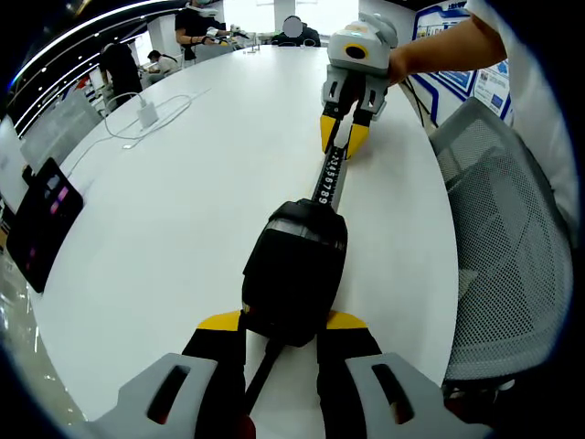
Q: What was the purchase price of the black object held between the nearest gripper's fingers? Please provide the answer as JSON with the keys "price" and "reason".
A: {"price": null, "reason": "The purchase price cannot be determined from the photo."}
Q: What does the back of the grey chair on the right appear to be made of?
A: A woven mesh fabric.
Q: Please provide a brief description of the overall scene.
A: Two grippers with yellow-tipped fingers are positioned over a long white table, with a black object in the nearer one and a numbered strip extending from it towards the other. A mesh-backed chair stands to the right, and a dark tablet-like device and a white cable are on the left side of the table. Several people are visible in the background of a bright indoor space.
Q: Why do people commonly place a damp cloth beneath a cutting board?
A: A damp cloth helps to prevent the cutting board from slipping during use.
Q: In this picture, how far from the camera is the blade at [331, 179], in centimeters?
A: 21 cm
